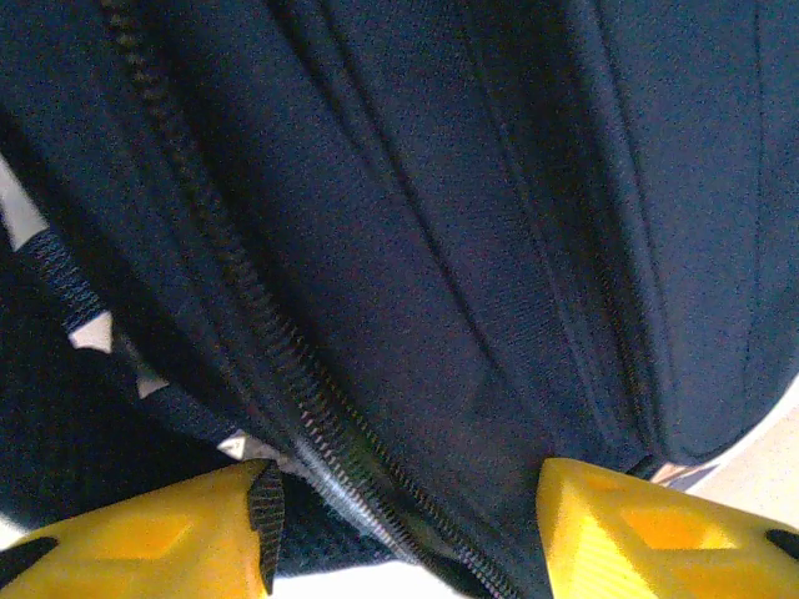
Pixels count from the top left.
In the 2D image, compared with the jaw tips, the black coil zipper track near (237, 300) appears higher.
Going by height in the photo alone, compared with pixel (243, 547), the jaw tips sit higher.
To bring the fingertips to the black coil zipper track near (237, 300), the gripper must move 2.5 centimeters left, 4.1 centimeters up and 0.6 centimeters back.
